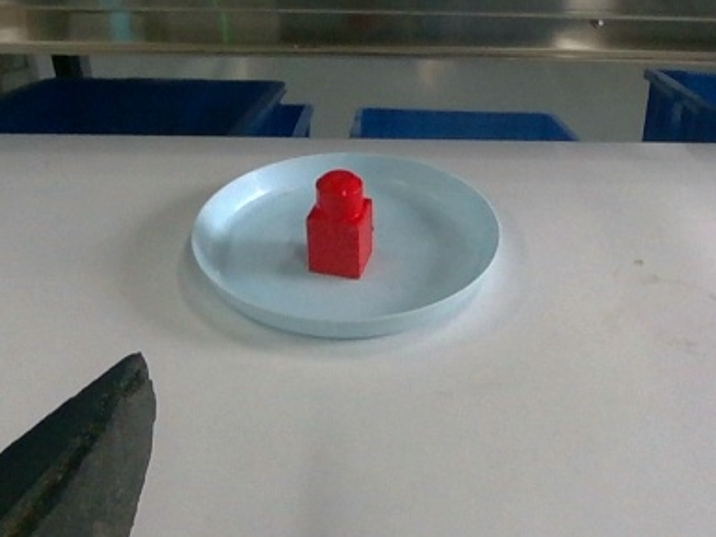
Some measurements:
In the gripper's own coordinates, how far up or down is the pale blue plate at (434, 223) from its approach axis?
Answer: 0.176 m down
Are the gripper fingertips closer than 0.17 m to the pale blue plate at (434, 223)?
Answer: nope
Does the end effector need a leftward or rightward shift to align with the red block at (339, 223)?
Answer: left
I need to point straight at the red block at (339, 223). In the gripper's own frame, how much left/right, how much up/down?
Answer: 0.045 m left and 0.141 m down
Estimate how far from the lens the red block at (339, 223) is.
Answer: approximately 0.415 m
